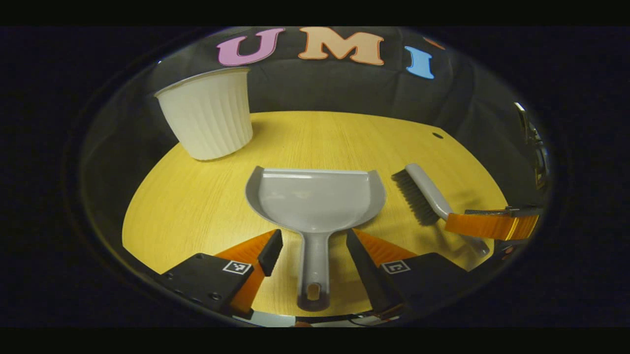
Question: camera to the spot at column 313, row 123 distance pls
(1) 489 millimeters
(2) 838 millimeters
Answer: (1)

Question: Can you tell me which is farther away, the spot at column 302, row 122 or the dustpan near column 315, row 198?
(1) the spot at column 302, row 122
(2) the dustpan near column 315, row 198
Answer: (1)

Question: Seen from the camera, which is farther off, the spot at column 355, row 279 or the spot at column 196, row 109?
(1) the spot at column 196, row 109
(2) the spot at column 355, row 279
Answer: (1)

